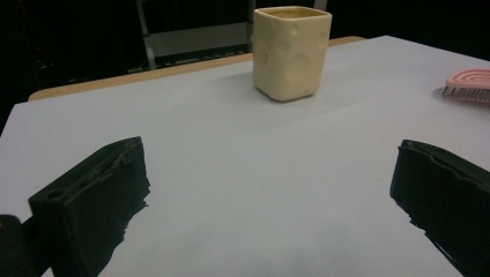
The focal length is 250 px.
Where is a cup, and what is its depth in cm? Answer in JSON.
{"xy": [291, 52], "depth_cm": 30.8}
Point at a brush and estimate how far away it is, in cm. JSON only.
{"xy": [470, 87], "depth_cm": 33.8}
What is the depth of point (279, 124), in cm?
31.1
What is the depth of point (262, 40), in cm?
32.9
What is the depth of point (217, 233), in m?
0.187
